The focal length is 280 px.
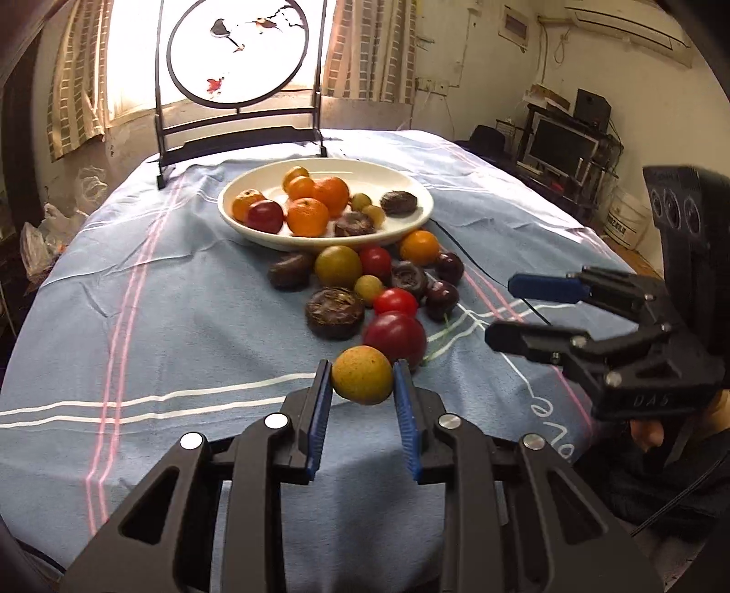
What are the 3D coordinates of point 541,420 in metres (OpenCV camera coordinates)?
(0.115, 0.078, 0.141)

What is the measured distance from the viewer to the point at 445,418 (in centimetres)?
7.9

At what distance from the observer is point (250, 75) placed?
0.400m

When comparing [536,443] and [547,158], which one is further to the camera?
[547,158]

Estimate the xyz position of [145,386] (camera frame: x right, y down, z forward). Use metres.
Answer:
(-0.149, 0.060, 0.144)

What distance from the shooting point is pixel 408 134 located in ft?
2.633

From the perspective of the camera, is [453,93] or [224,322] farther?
[453,93]

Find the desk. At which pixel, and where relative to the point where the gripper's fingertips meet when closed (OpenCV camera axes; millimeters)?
[183, 329], offset (-138, -12, 54)

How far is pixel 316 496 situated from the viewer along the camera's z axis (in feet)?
0.340

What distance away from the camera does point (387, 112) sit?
114.9 centimetres

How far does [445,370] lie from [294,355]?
101 mm

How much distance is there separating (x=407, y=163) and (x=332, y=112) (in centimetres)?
80.7

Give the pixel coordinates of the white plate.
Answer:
(411,219)

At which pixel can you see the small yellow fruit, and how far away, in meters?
(362, 375), 0.109 meters

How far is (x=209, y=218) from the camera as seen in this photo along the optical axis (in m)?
0.288

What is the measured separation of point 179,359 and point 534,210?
1.900 feet

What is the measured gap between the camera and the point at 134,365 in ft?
0.503

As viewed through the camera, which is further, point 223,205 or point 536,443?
point 223,205

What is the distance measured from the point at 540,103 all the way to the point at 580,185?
0.517 meters

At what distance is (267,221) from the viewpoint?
251mm
